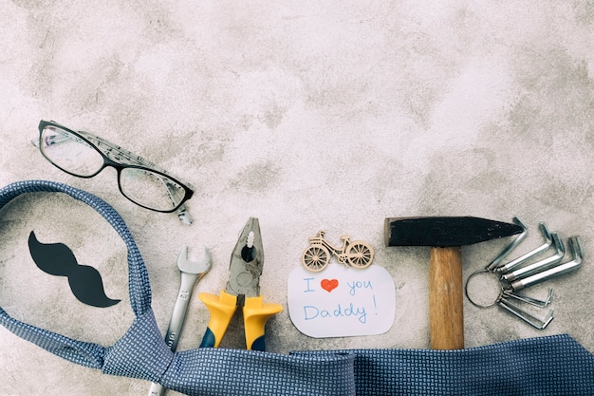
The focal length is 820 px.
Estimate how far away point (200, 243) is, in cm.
67.1
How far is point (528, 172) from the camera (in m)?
0.68
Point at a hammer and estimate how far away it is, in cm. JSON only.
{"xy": [445, 265], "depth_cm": 65.0}
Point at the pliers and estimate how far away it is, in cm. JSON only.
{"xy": [241, 293], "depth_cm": 63.8}
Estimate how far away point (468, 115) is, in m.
0.68
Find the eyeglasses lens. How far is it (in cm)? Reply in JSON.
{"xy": [151, 189], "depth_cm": 67.1}
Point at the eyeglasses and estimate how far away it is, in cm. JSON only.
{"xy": [125, 163], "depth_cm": 66.0}
